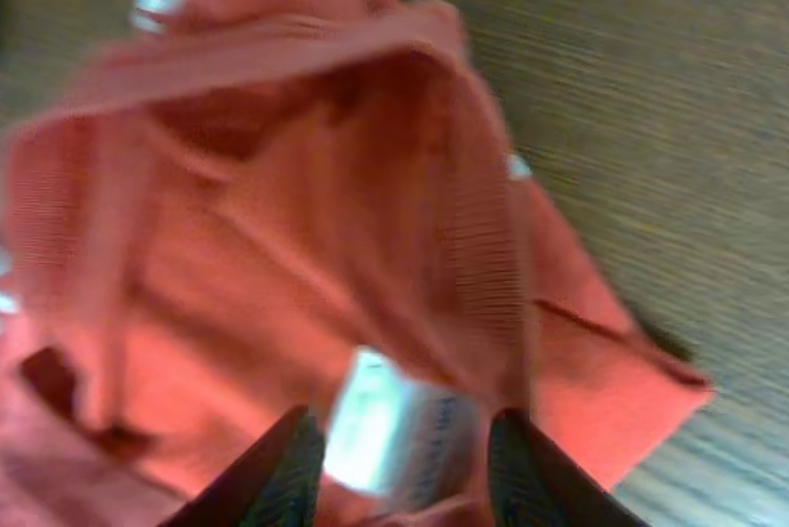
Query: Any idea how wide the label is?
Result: approx. 36 mm
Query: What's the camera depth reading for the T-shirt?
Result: approx. 130 mm
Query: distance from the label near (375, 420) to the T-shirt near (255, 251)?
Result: approx. 53 mm
